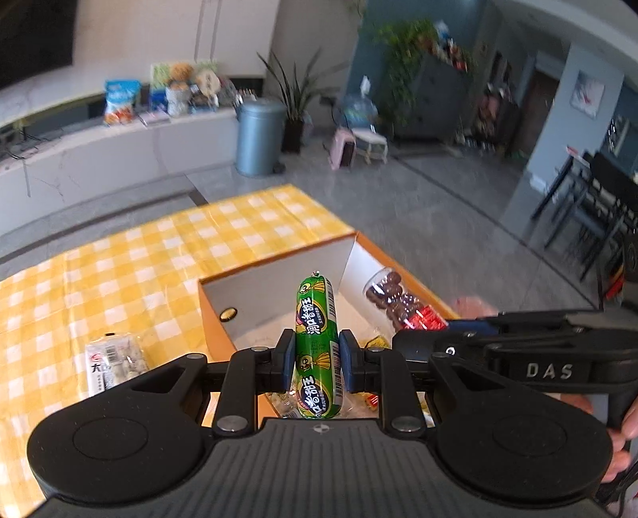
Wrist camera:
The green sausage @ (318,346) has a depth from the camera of 0.13 metres.
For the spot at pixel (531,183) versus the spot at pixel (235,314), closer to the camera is the spot at pixel (235,314).
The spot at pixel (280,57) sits 1.57 metres from the camera.
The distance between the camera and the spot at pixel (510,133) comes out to 3.86 metres.
